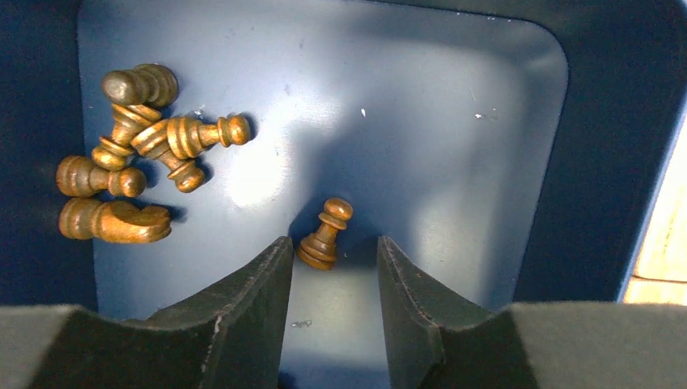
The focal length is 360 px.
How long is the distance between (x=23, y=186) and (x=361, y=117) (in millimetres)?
117

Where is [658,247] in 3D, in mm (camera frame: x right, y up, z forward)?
(110, -18, 122)

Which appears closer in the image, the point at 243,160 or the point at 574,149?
the point at 574,149

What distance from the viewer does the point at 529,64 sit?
132 mm

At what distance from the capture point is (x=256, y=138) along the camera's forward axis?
0.144 meters

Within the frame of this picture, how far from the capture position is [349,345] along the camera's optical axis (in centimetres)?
16.5

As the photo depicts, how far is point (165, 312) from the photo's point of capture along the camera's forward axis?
7.6 cm

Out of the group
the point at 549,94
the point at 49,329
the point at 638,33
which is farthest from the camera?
the point at 549,94

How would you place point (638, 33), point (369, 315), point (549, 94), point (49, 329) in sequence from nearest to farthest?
point (49, 329), point (638, 33), point (549, 94), point (369, 315)

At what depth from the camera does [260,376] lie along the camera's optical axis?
8.7cm

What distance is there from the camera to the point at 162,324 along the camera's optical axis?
63mm

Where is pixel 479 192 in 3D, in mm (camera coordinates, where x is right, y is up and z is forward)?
(55, 1, 145)

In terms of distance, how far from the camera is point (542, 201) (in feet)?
0.459

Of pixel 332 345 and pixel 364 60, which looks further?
pixel 332 345

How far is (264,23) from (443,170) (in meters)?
0.087

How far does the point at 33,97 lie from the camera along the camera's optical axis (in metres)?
0.121

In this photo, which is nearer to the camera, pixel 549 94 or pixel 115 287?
pixel 549 94

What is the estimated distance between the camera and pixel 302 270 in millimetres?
157

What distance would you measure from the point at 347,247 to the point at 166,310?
8.6cm

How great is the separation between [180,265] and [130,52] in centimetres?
8.8

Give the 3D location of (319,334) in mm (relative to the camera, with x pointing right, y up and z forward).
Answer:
(-11, -64, 165)

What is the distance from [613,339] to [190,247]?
155 mm
